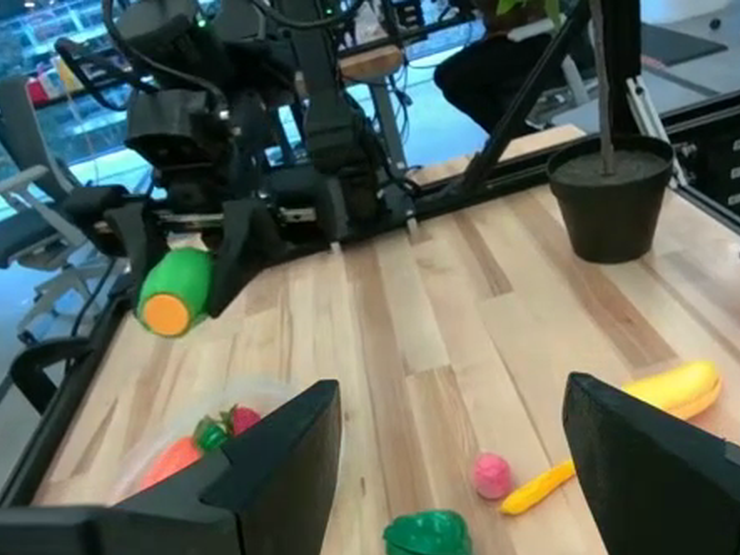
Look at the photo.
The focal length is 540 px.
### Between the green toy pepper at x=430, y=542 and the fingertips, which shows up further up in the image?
the fingertips

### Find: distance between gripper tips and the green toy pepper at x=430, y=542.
23.9 cm

